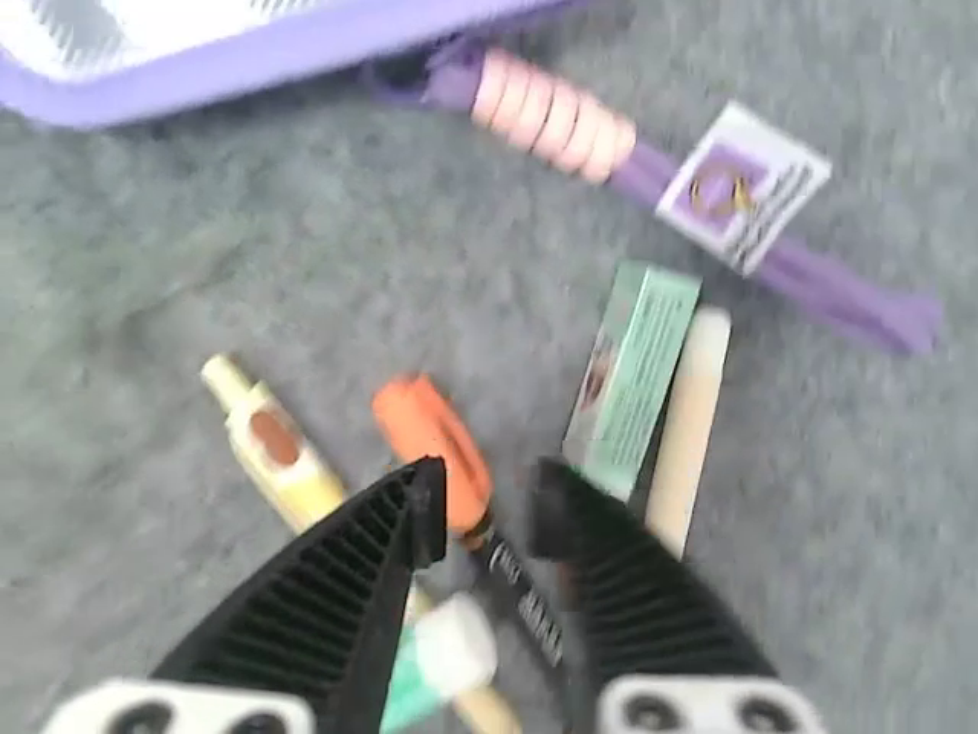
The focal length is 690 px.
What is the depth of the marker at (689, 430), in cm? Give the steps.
Physical span ≈ 1.3 cm
Endpoints: (663, 425), (710, 435)
Span in the image = √((710 - 663)² + (435 - 425)²) = 48 px
Distance from the camera = focal length × physical span / span in the image = 690 × 1.3 / 48 = 18.7 cm
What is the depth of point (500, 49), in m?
0.162
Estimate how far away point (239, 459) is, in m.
0.166
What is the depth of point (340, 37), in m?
0.131
